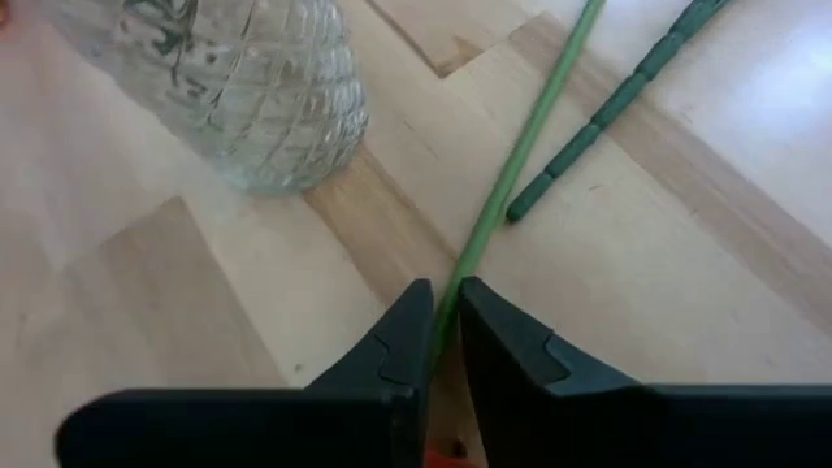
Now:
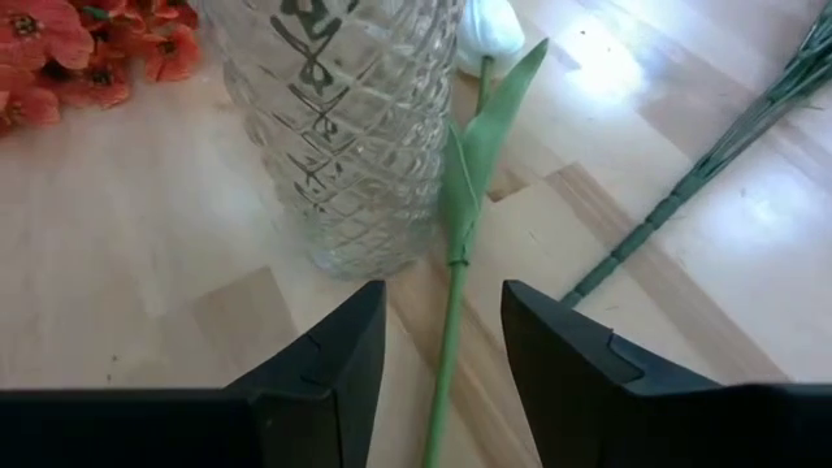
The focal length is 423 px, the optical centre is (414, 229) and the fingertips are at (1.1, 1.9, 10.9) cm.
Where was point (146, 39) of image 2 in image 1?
out of view
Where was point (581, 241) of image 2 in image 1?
[552, 109]
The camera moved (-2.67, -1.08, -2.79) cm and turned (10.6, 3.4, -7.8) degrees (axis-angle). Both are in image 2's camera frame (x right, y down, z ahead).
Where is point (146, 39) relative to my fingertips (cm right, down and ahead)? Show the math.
In image 1: out of view, so can't triangulate
Depth by eye ≈ 19.1 cm
Right of the camera ≈ -12.3 cm
Down from the camera ≈ -8.7 cm
Offset = (right, down, depth) − fingertips = (-12.3, -8.7, 19.1) − (1.1, 1.9, 10.9) = (-13.4, -10.6, 8.2) cm
Would closing now pinch that exact spot? no
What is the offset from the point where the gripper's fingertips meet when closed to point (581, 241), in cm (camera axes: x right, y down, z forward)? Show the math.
In image 1: (552, 109)
Lens distortion: small
With the camera's turn undone = (552, 109) rotated by (-10.6, -3.4, 7.8) degrees = (530, 208)
Parallax in x = 530 − 581 = -51 px
Pixels from centre = 530 − 414 = 116 px
Depth = (focal length × move right − pixels from centre × move ahead) ÷ parallax = (423 × (-2.67) − 116 × (-2.79)) ÷ (-51) = (-1129.41 − (-323.64)) ÷ (-51) = -805.77 ÷ (-51) = 15.8 cm
Right of the camera = (x − centre x) × depth ÷ focal length = (581 − 414) × 15.8 ÷ 423 = 6.2 cm
Down from the camera = (y − centre y) × depth ÷ focal length = (241 − 229) × 15.8 ÷ 423 = 0.4 cm
Offset = (right, down, depth) − fingertips = (6.2, 0.4, 15.8) − (1.1, 1.9, 10.9) = (5.1, -1.5, 4.9) cm
Would closing now pinch that exact spot? no
